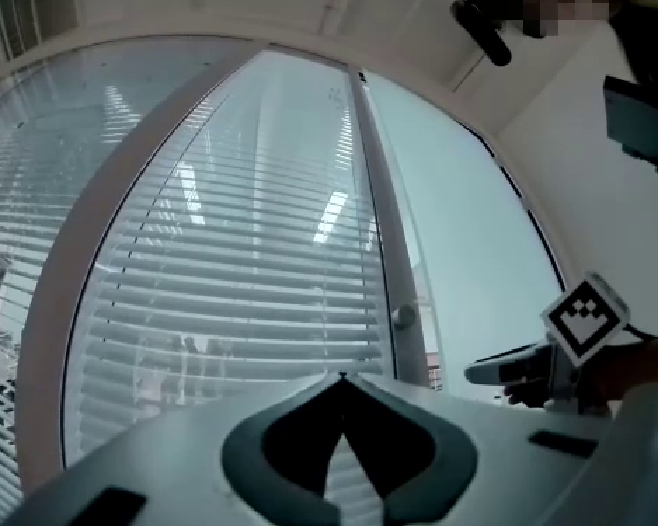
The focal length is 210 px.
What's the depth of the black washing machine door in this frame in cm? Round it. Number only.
no black washing machine door visible
